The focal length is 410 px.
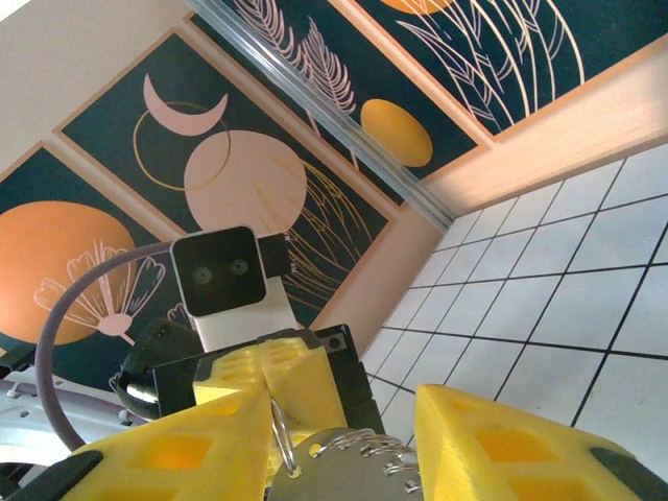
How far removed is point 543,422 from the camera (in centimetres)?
7.1

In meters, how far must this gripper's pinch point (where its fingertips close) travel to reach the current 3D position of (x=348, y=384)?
0.122

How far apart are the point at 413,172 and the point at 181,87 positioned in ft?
1.731

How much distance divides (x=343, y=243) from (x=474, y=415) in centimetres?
83.6

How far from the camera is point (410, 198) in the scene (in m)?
0.954

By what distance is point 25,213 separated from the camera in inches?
28.95

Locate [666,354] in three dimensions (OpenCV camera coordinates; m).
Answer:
(0.262, 0.078, 0.322)

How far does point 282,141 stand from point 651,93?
0.641m

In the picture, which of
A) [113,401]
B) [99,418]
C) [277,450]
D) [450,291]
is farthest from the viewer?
[450,291]

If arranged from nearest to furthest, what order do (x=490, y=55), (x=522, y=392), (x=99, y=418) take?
(x=99, y=418) < (x=522, y=392) < (x=490, y=55)

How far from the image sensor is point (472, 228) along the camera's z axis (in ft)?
2.661

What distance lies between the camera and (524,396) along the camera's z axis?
16.13 inches

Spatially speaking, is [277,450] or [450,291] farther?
[450,291]

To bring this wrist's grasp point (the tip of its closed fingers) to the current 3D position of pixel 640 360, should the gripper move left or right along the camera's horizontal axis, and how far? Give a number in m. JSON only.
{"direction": "right", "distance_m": 0.250}

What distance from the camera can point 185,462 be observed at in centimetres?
6.8

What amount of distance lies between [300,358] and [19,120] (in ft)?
2.857

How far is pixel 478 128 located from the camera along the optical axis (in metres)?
0.706

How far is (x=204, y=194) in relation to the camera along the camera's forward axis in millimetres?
835

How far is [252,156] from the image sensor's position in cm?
87.4

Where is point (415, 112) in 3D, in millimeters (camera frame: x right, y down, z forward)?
(154, -266, 768)

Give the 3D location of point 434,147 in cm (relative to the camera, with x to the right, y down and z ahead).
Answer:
(20.0, -21.2, 81.6)

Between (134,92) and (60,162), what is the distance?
0.197 m

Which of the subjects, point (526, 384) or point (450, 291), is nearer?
point (526, 384)

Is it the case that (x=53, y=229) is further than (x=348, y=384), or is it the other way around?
(x=53, y=229)

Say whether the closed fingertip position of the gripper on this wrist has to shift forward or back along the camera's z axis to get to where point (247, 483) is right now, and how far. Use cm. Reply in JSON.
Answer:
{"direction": "back", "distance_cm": 2.1}

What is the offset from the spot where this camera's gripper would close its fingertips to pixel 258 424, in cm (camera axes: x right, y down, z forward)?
(-1.7, -0.1, -1.2)

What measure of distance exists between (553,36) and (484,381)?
430mm
